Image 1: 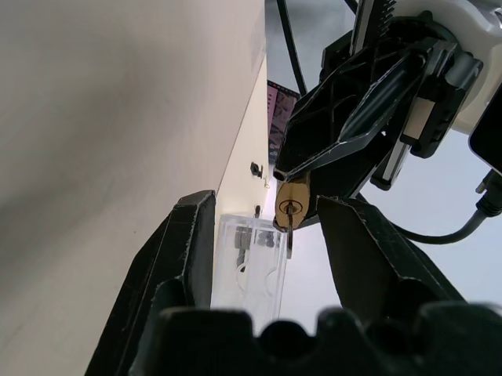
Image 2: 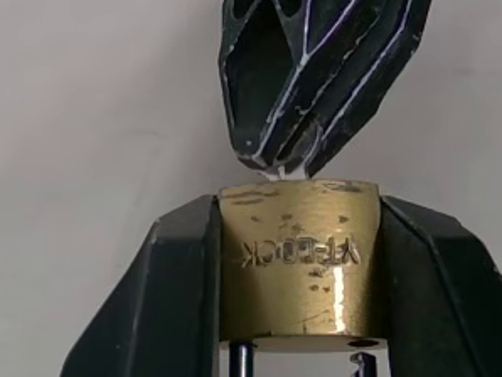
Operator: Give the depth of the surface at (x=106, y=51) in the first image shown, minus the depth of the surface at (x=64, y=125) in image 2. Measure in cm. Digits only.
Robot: -5.7
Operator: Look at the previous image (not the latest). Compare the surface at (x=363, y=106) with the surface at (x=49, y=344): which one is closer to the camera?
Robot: surface at (x=363, y=106)
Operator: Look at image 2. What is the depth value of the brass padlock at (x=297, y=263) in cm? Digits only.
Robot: 8.5
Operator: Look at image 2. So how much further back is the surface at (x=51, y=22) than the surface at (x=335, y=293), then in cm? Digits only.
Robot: 14.0
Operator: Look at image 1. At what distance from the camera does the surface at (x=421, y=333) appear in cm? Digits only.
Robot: 5.4
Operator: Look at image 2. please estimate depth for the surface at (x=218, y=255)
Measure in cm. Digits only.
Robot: 8.4
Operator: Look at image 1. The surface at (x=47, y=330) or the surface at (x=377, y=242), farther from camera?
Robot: surface at (x=47, y=330)
